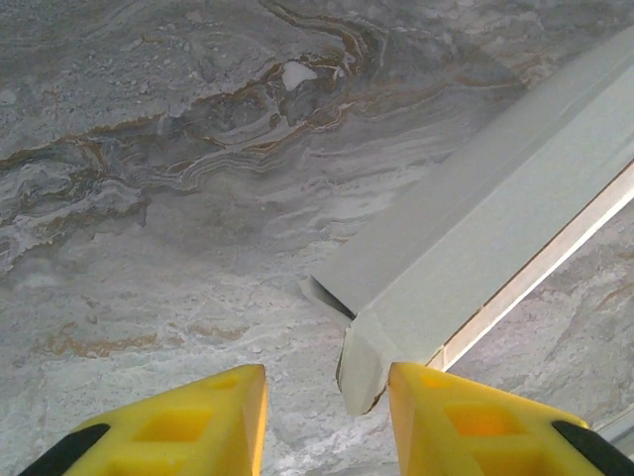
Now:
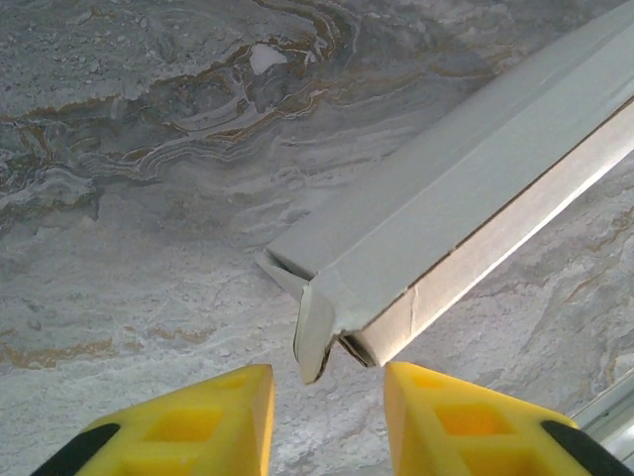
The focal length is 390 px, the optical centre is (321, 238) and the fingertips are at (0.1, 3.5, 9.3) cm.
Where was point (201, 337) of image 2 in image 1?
[235, 335]
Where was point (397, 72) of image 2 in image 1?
[423, 84]
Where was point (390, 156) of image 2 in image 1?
[416, 169]
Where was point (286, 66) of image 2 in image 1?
[316, 82]
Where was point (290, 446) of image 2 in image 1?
[316, 439]
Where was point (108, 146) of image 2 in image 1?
[155, 159]
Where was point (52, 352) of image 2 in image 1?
[106, 344]
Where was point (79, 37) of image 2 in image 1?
[131, 62]
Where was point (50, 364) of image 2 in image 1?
[104, 354]
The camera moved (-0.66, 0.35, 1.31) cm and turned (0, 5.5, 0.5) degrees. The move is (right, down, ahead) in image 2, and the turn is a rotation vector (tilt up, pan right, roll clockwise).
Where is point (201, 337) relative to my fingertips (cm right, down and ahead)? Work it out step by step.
In image 1: (235, 335)
Lens distortion: small
With the camera's turn undone = (235, 335) rotated by (0, -5.5, -0.5) degrees = (196, 338)
Parallax in x = 196 - 201 = -5 px, too small to triangulate
Depth by eye ≈ 21.6 cm
Right of the camera = (x - centre x) × depth / focal length = (201 - 321) × 21.6 / 390 = -6.6 cm
Down from the camera = (y - centre y) × depth / focal length = (337 - 238) × 21.6 / 390 = 5.5 cm
From the fingertips = (right, down, depth) - fingertips = (-6.6, 5.5, 21.6) - (0.1, 3.5, 9.3) = (-6.7, 2.0, 12.3) cm
Would closing now pinch that exact spot? no
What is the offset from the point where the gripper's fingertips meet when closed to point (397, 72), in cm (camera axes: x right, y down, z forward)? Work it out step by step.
In image 1: (423, 84)
Lens distortion: small
With the camera's turn undone = (423, 84) rotated by (0, -5.5, -0.5) degrees = (383, 86)
Parallax in x = 383 - 397 = -14 px
Pixels from centre = 383 - 321 = 62 px
Depth = (focal length × move right - pixels from centre × move ahead) / parallax = (390 × (-0.66) - 62 × 1.31) / (-14) = (-257.4 - 81.22) / (-14) = -338.62 / (-14) = 24.2 cm
Right of the camera = (x - centre x) × depth / focal length = (397 - 321) × 24.2 / 390 = 4.7 cm
Down from the camera = (y - centre y) × depth / focal length = (72 - 238) × 24.2 / 390 = -10.3 cm
From the fingertips = (right, down, depth) - fingertips = (4.7, -10.3, 24.2) - (0.1, 3.5, 9.3) = (4.6, -13.8, 14.9) cm
Would closing now pinch that exact spot? no
